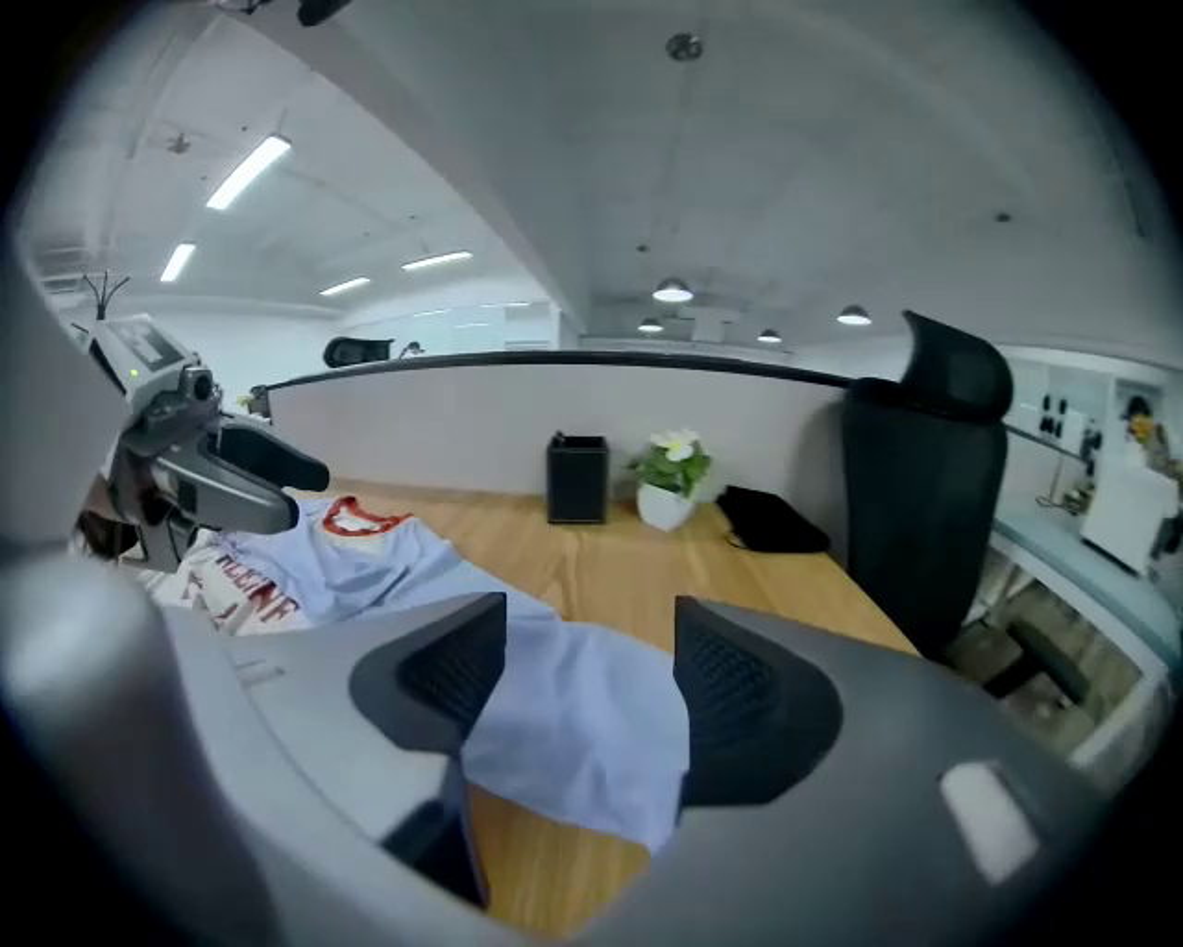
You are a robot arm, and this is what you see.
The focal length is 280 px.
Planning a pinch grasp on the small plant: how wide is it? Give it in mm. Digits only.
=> 80
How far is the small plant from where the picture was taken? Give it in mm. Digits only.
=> 338
